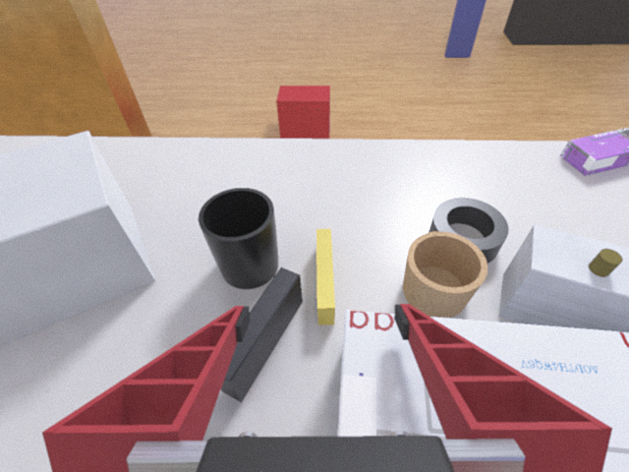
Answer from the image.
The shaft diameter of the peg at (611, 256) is 1.0cm.
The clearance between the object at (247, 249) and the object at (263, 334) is 1.4cm.
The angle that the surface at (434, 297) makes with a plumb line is 4 degrees.
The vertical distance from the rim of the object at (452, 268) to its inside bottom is 3.0cm.
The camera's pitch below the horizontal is 49 degrees.
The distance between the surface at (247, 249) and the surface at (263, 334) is 5.0cm.
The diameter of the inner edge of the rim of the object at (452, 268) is 3.8cm.
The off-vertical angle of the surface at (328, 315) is 0 degrees.
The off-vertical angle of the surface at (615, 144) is 90 degrees.
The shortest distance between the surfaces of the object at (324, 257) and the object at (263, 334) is 1.0cm.
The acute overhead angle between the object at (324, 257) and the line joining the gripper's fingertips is 90 degrees.
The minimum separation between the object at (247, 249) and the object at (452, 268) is 8.2cm.
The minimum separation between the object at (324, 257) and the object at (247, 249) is 2.6cm.
